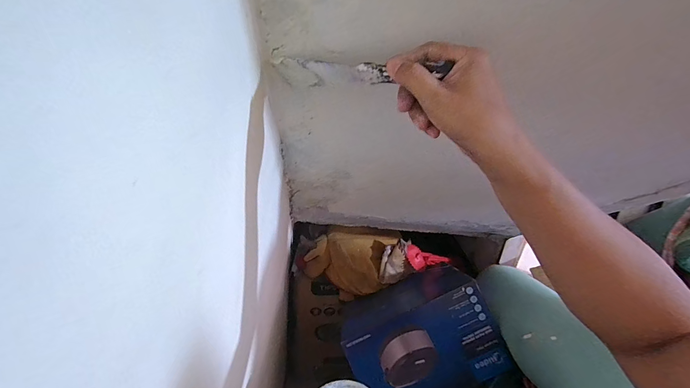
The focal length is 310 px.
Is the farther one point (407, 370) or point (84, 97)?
point (407, 370)

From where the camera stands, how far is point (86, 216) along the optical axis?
0.17 m

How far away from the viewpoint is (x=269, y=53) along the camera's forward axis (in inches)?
13.62

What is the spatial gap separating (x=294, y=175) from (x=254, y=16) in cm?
40.8

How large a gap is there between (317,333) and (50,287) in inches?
51.04

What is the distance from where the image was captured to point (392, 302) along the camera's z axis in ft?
3.87

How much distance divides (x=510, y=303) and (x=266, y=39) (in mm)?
886

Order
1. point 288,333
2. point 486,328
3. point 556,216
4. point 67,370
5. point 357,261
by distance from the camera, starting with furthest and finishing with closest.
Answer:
point 288,333
point 357,261
point 486,328
point 556,216
point 67,370

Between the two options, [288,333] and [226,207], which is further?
[288,333]

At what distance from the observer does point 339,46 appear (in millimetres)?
333

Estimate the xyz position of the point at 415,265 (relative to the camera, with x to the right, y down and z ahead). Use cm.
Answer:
(25.9, 26.1, 115.0)

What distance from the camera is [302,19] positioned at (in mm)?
305

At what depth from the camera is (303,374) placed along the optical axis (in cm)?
130.9

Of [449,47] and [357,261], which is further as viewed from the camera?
[357,261]

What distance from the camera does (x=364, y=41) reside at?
0.32 meters

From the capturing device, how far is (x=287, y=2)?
28.8cm

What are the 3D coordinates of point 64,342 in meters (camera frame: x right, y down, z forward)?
(-0.126, 0.067, 0.141)

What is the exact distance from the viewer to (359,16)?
0.966 ft

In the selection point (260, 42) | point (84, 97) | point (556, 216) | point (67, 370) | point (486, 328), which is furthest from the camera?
point (486, 328)

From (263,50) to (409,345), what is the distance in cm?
86.4

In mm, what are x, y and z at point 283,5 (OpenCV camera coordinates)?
(-57, -174, 290)

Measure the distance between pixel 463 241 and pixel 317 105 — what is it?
119.3cm

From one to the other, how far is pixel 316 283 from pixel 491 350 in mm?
624
